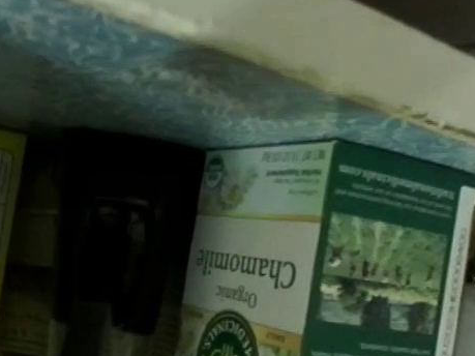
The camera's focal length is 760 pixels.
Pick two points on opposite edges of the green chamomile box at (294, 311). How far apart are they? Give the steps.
Physical size ≈ 10.1 cm
Endpoints: (184, 295), (453, 334)
Apparent size = √((453 − 184)² + (334 − 295)²) = 272 px
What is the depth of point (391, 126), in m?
0.215
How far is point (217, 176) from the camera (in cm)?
30.1
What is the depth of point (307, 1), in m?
0.171
